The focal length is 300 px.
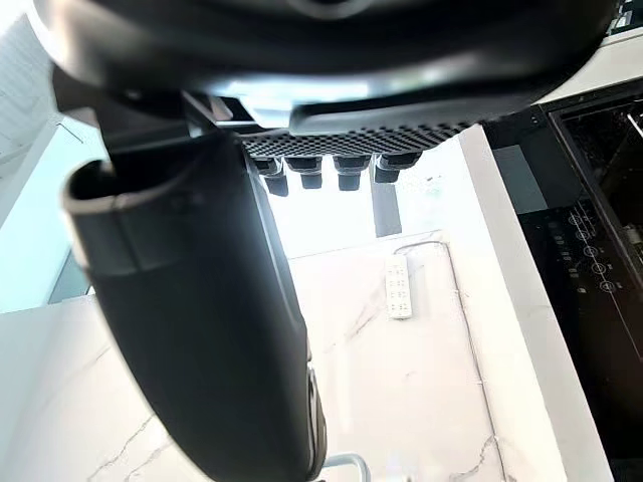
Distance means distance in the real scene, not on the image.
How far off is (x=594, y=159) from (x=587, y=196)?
7.1 cm

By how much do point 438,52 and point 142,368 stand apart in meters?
0.07

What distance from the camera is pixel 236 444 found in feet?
0.21

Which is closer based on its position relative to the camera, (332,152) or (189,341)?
(189,341)

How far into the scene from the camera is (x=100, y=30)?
0.04m

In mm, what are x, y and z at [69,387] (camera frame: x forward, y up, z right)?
(1122, -538, -957)

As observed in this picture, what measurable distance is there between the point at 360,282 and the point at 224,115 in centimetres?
101.0

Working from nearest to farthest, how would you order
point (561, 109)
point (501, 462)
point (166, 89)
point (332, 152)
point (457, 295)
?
point (166, 89), point (332, 152), point (561, 109), point (501, 462), point (457, 295)

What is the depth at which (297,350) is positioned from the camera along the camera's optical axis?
0.07 m

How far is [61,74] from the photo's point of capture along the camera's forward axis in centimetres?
4.8

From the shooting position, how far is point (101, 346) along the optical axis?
3.807 ft

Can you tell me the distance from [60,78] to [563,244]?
0.60 meters

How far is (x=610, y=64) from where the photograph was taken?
0.53 metres

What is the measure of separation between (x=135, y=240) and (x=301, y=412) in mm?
54

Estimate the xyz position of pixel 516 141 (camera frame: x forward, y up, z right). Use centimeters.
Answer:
(55.6, 19.0, 35.4)

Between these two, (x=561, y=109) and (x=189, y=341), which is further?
(x=561, y=109)

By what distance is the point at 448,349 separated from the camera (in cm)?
85.2

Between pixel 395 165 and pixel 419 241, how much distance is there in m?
0.97

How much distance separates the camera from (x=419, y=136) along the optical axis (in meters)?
0.08

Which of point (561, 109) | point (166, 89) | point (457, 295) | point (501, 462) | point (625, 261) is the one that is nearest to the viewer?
point (166, 89)

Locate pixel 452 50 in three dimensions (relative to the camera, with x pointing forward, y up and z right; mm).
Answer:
(45, 29, 19)

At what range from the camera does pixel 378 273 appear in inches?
41.12

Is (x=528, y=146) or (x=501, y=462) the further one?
(x=501, y=462)
